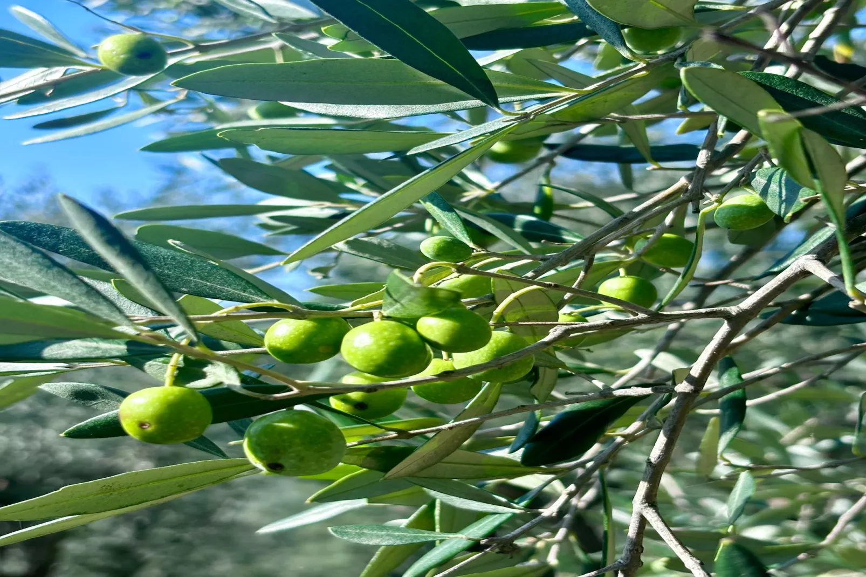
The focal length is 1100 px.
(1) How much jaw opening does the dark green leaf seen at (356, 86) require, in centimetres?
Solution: 1.1 cm
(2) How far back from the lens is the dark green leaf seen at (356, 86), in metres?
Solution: 0.215 m
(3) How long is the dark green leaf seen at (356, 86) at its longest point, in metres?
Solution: 0.077 m
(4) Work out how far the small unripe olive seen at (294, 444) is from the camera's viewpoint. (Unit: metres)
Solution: 0.184 m
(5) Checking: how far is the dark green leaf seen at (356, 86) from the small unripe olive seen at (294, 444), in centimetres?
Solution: 7.3 cm
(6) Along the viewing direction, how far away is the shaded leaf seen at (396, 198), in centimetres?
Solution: 19.3 cm
